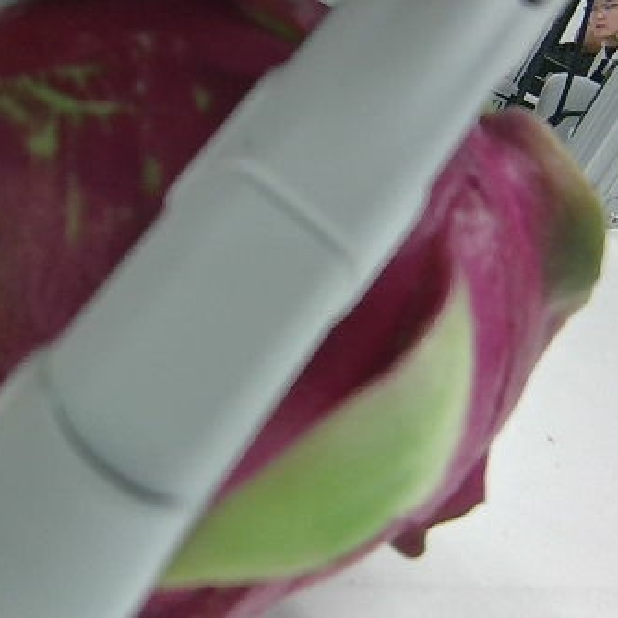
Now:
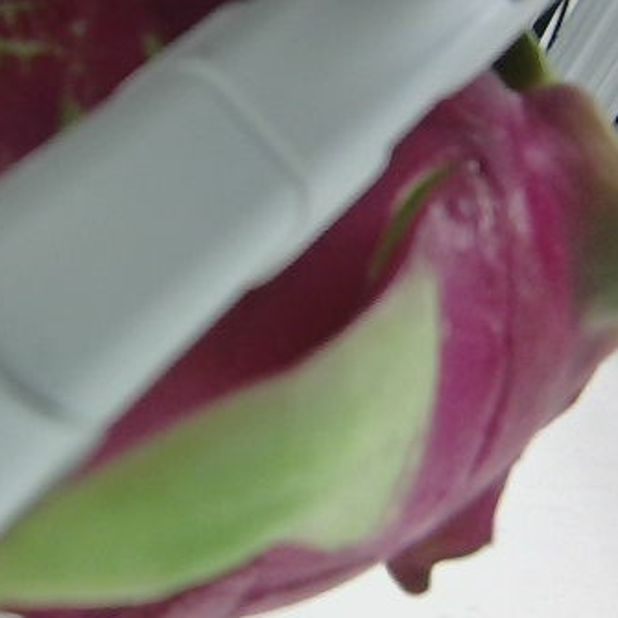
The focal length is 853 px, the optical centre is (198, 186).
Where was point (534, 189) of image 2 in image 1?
moved
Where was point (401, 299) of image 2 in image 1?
moved
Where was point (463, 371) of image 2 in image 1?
moved
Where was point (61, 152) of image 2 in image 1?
moved
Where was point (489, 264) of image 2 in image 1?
moved
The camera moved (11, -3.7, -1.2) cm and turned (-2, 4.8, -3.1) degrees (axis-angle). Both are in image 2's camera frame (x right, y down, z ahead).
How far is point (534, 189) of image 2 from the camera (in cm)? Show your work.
Same point in image 1: it moved, so can't triangulate
Depth ~ 9.3 cm
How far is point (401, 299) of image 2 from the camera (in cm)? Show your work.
Same point in image 1: it moved, so can't triangulate
Depth ~ 8.2 cm
